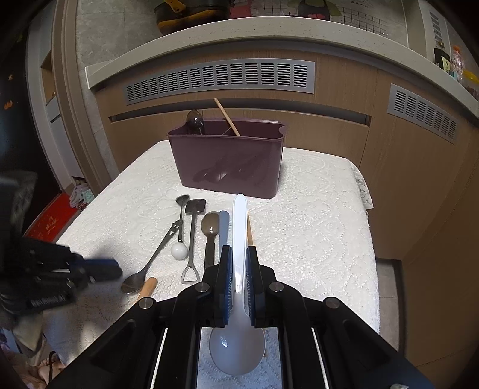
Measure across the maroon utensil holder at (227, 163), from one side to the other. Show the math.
Physical size ≈ 13.1 cm
Edges: (219, 192), (228, 117)
Size in the image = √((228 − 219)² + (192 − 117)²) = 76 px
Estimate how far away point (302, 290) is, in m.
0.179
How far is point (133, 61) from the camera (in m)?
0.353
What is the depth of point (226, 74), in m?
0.367
